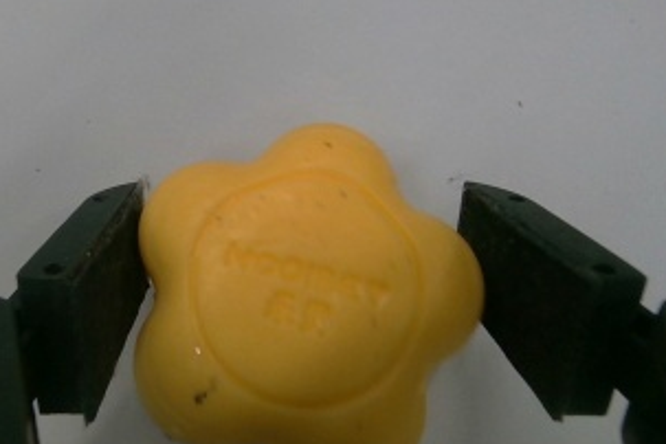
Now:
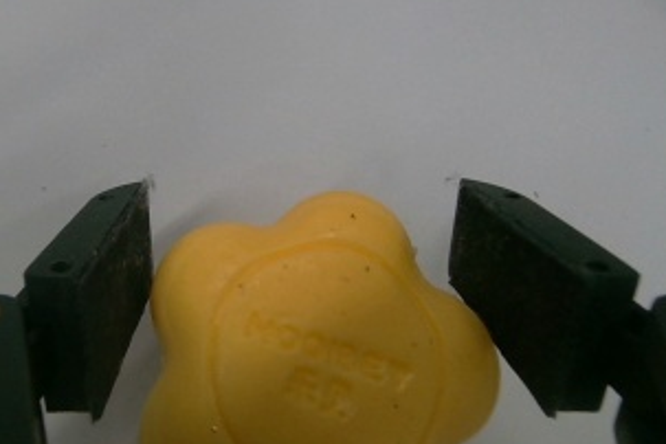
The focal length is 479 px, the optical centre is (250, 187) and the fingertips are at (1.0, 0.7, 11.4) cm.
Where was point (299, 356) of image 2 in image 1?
[278, 281]
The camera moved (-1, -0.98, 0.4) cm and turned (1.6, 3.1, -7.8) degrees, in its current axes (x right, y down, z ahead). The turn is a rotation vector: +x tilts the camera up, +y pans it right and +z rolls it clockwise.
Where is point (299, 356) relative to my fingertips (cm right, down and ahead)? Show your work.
Match in image 1: (278, 281)
Lens distortion: small
With the camera's turn undone = (278, 281) rotated by (-1.6, -3.1, 7.8) degrees = (238, 296)
Disparity in x = 238 - 299 = -61 px
Pixels from centre = 238 - 250 = -12 px
Depth = (focal length * move right - pixels from centre * move ahead) / disparity = (479 * (-1) - (-12) * 0.4) / (-61) = (-479 - (-4.8)) / (-61) = -474.2 / (-61) = 7.8 cm
Right of the camera = (x - centre x) * depth / focal length = (299 - 250) * 7.8 / 479 = 0.8 cm
Down from the camera = (y - centre y) * depth / focal length = (356 - 187) * 7.8 / 479 = 2.8 cm
From the fingertips = (right, down, depth) - fingertips = (0.8, 2.8, 7.8) - (1.0, 0.7, 11.4) = (-0.2, 2.1, -3.6) cm
Is that point where the fingertips would close? maybe
